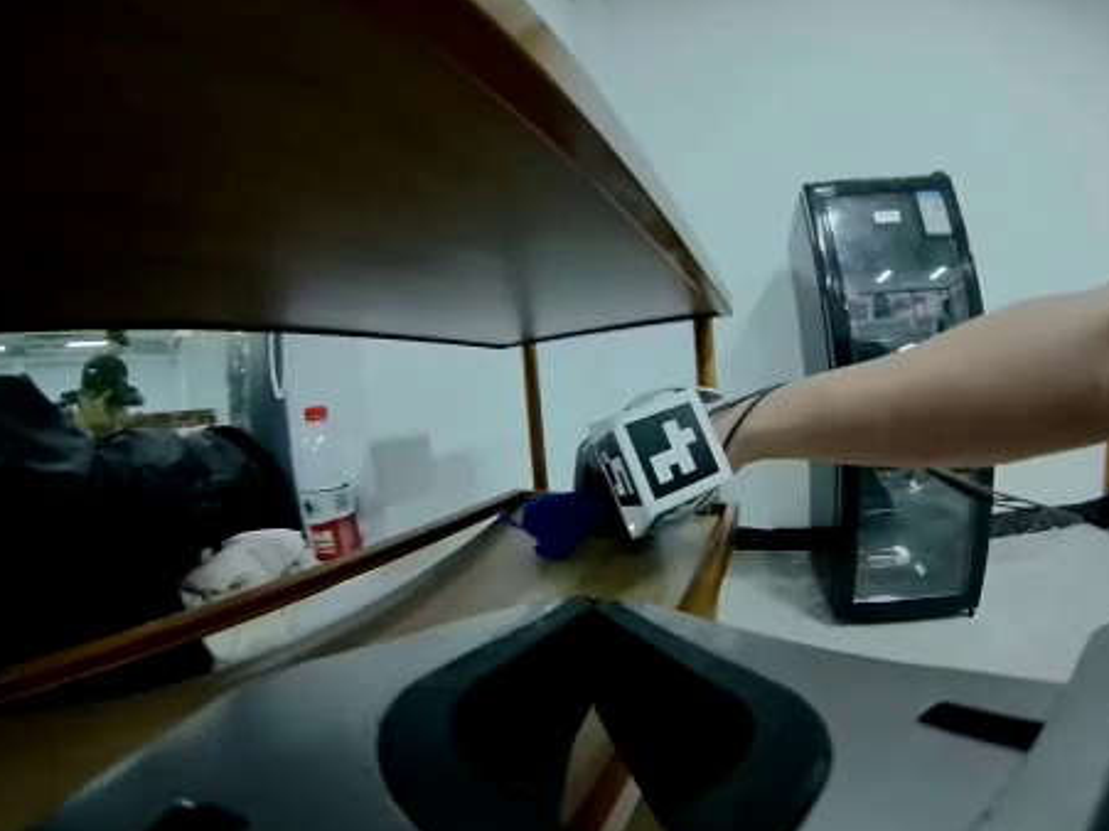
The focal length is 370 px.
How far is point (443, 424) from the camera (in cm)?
52.9
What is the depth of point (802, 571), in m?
1.010
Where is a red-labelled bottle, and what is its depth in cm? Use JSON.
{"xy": [318, 490], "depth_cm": 38.9}
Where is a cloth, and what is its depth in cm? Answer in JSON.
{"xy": [556, 519], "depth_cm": 33.7}
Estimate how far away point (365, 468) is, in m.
0.420
